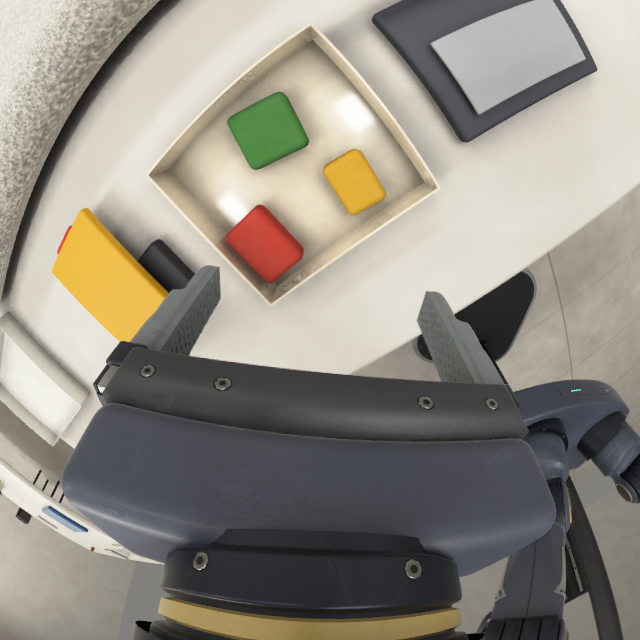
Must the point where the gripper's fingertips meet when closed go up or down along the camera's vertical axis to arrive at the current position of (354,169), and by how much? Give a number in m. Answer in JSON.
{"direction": "up", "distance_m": 0.149}

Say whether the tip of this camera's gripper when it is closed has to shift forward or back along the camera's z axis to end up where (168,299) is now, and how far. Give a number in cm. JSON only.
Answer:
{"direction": "back", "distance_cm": 4.2}

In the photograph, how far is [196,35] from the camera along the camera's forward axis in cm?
23.7

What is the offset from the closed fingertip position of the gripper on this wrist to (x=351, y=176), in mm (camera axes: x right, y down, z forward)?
(33, -142, 146)

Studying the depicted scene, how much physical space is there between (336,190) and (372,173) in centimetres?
4.5

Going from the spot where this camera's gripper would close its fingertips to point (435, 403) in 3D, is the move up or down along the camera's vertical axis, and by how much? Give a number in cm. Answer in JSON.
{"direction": "down", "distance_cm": 3.5}

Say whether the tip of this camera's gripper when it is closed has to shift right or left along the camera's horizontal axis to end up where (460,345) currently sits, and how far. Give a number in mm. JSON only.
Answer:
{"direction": "right", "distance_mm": 58}

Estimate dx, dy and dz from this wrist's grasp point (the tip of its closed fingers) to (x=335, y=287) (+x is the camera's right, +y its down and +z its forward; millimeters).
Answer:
(20, -31, 265)

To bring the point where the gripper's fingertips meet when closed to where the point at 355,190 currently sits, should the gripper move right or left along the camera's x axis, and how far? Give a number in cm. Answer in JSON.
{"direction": "right", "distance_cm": 3.8}

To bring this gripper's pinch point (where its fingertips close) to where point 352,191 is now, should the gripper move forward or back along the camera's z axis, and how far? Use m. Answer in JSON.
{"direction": "forward", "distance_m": 0.155}

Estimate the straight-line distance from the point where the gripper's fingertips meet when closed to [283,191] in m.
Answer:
0.240

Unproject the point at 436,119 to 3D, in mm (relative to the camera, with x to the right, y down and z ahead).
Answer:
(140, -241, 297)

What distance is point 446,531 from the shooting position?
4.4cm

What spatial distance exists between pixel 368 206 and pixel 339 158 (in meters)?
0.064

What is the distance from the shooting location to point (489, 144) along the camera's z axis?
1.006ft

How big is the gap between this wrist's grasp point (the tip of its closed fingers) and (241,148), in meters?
0.234

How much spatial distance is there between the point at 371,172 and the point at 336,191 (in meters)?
0.045

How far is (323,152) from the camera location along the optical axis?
0.324m

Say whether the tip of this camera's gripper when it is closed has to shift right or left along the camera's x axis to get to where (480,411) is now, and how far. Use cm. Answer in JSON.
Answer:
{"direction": "right", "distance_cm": 4.1}

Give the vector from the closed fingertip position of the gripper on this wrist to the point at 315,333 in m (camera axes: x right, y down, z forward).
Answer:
(-0.008, 0.035, 0.308)
